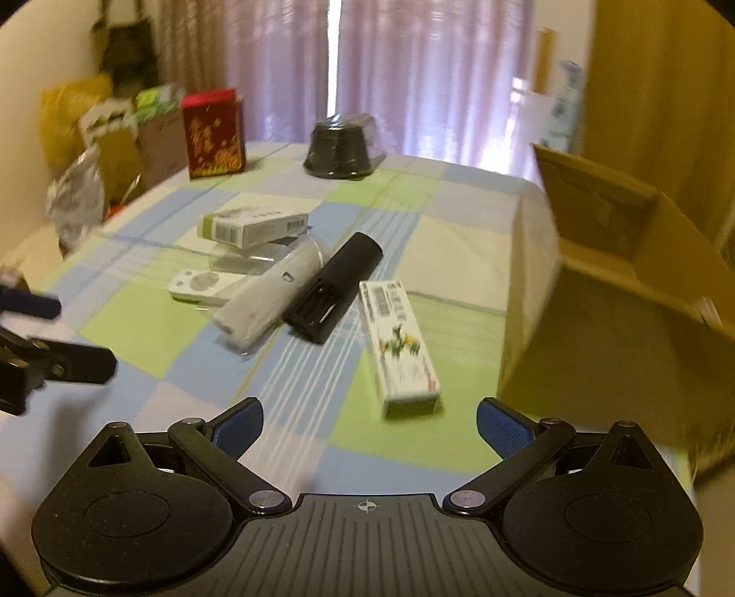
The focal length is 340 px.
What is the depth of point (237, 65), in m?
1.24
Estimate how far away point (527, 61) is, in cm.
96.2
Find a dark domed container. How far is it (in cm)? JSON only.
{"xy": [340, 147], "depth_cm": 52.3}
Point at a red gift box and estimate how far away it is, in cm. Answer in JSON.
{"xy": [213, 133], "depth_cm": 49.5}
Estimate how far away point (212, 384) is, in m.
0.24
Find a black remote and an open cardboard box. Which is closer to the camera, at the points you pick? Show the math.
Black remote: pixel (335, 287), depth ~ 30.4 cm
Open cardboard box: pixel (620, 284), depth ~ 14.1 cm
Comparison: 14.1 < 30.4
Closer: open cardboard box
